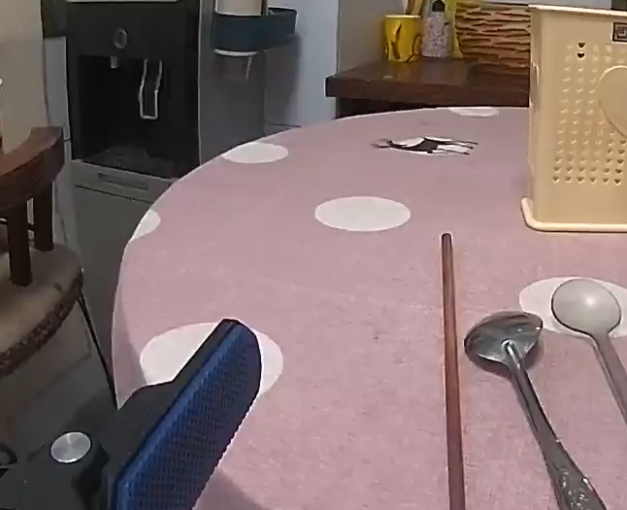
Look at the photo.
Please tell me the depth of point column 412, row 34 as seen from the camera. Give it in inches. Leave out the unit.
49.6
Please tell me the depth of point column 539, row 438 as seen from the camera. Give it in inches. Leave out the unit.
8.2
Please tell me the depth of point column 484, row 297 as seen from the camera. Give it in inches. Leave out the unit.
12.5
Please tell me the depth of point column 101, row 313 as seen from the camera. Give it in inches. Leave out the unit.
49.8
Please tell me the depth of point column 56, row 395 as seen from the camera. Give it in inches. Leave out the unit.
47.0
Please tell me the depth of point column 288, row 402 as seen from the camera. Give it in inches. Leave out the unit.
9.7
